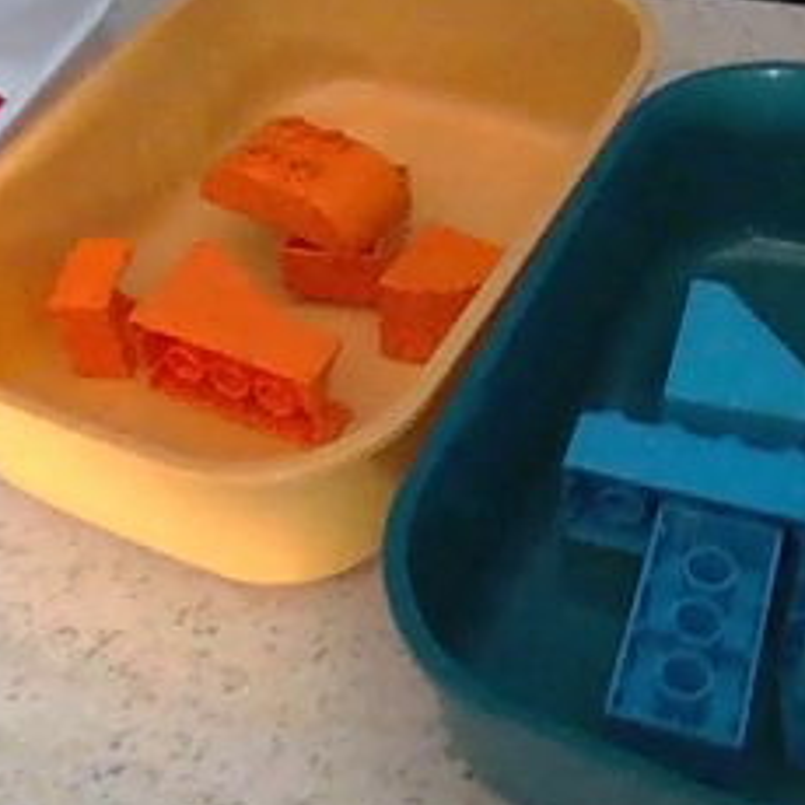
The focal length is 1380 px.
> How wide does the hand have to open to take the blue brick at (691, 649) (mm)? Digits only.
31
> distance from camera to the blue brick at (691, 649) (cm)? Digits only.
32.9
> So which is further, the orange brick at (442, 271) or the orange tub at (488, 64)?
orange tub
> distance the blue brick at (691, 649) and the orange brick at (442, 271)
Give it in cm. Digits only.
13.8
